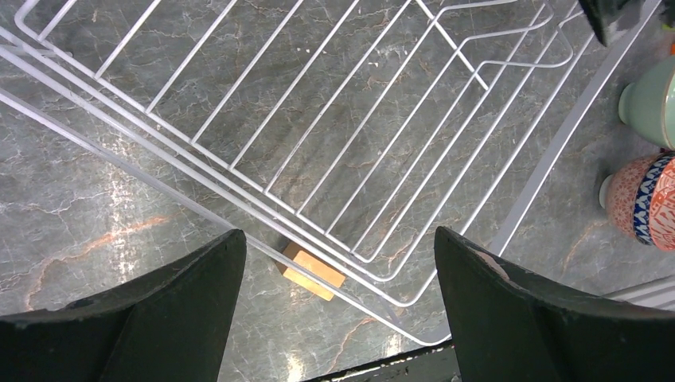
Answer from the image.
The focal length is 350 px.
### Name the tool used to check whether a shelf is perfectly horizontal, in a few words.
A spirit level

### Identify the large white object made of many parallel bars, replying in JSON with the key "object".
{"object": "wire rack"}

### What's the approach-axis offset to the spot at [624, 195] from the fingertips? Answer in a sentence.
In the pointing direction, the distance still to close between the jaws and the spot at [624, 195] is 17 cm.

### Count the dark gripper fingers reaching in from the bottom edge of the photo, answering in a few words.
Two gripper fingers

### left or right for the spot at [624, 195]
Answer in a sentence.
Horizontally, the spot at [624, 195] is offset from the gripper to the right.

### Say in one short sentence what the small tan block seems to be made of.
It seems to be made of wood.

### How far away is the pale green bowl at [653, 99] from the hand's fingertips? Answer in a sentence.
The pale green bowl at [653, 99] lies roughly 44 cm from the fingertips.

